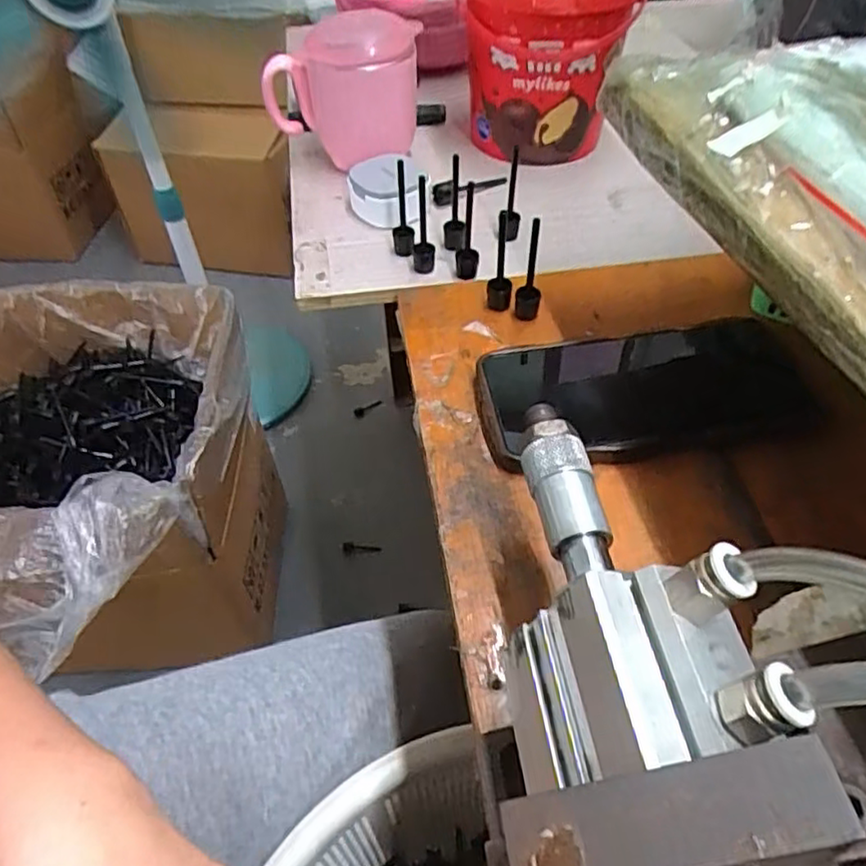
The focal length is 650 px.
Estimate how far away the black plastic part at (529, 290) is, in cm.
37.2
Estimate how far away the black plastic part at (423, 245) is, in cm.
40.8
